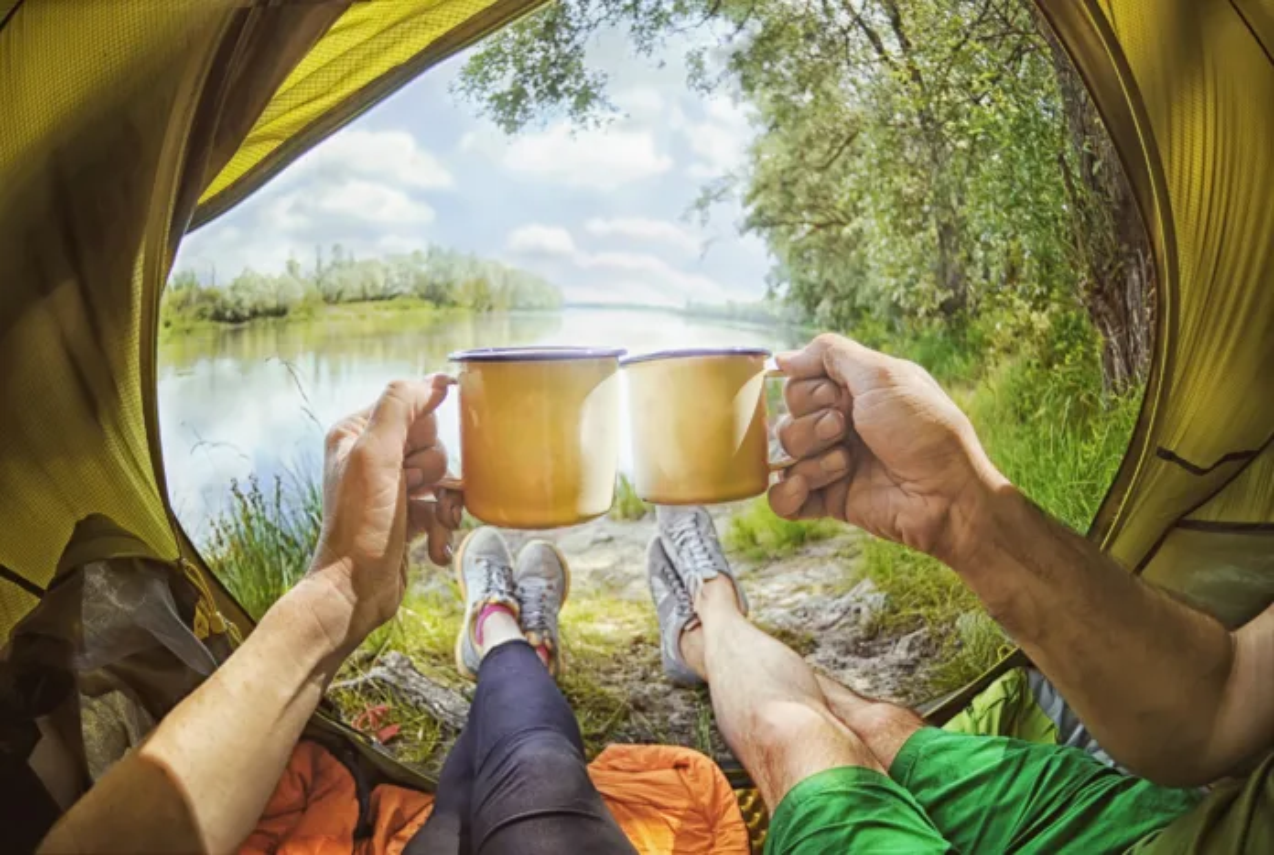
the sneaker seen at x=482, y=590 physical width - 0.1 m.
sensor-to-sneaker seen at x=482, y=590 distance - 2.3 m.
